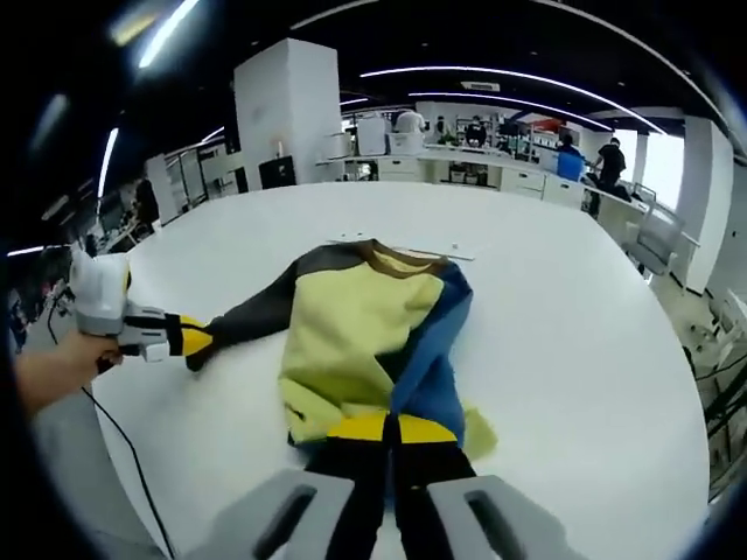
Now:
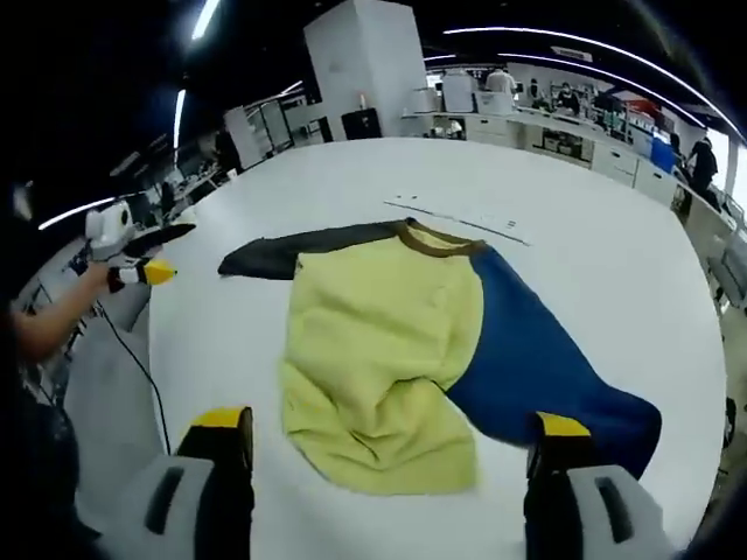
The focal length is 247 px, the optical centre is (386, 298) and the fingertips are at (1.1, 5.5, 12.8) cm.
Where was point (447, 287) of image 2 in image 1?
[419, 301]
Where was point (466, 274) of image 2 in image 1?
[435, 289]
